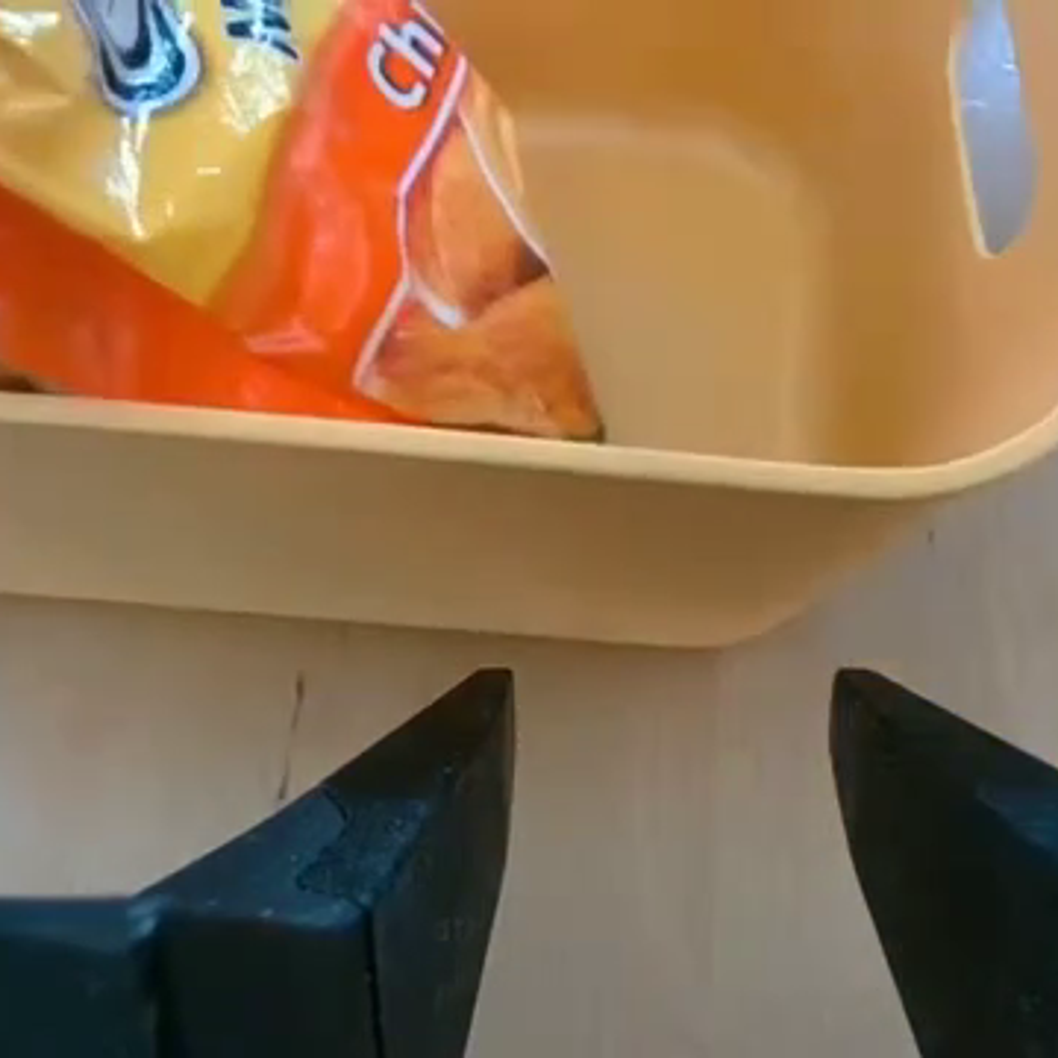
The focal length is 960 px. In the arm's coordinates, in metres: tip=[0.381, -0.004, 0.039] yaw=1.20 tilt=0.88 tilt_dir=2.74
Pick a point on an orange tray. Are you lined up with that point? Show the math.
Orange tray: at (518, 530)
Spot straight below the gripper: (637, 804)
Offset right in the picture ≈ -0.017 m
Offset up in the picture ≈ 0.011 m
Picture right, in the arm's axes = (cos(yaw), sin(yaw)) = (cos(1.20), sin(1.20)) = (0.362, 0.932)
Picture up, in the arm's axes = (-sin(yaw), cos(yaw)) = (-0.932, 0.362)
Move = offset right × picture right + offset up × picture up = -0.017 × (0.362, 0.932) + 0.011 × (-0.932, 0.362) = (-0.016, -0.012) m
New position = tip + move = (0.381, -0.004) + (-0.016, -0.012) = (0.365, -0.016) m
Distance to move = √((-0.016)² + (-0.012)²) = 0.02000 m
Lined up (within 0.02 m)? 0.02000 ≥ 0.02, so no
